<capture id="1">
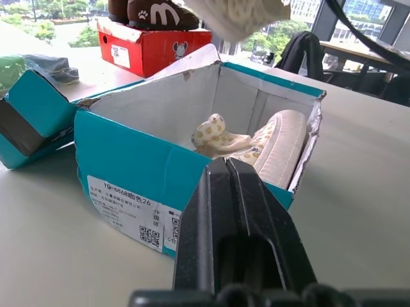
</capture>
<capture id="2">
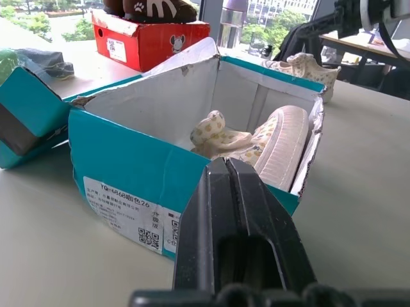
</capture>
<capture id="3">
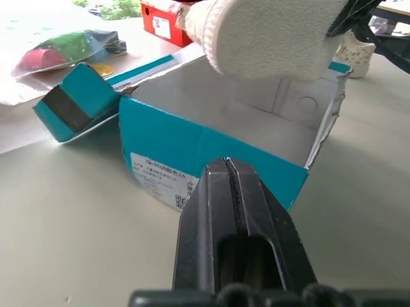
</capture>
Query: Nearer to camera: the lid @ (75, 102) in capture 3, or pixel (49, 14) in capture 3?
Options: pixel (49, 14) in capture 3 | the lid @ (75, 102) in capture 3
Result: the lid @ (75, 102) in capture 3
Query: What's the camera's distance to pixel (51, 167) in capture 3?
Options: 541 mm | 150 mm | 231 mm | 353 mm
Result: 231 mm
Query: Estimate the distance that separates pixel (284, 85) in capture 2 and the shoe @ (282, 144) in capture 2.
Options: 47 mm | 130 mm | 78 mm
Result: 130 mm
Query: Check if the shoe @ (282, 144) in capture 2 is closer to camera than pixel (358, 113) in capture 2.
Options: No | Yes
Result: Yes
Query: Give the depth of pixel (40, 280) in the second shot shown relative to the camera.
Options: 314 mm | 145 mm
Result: 145 mm
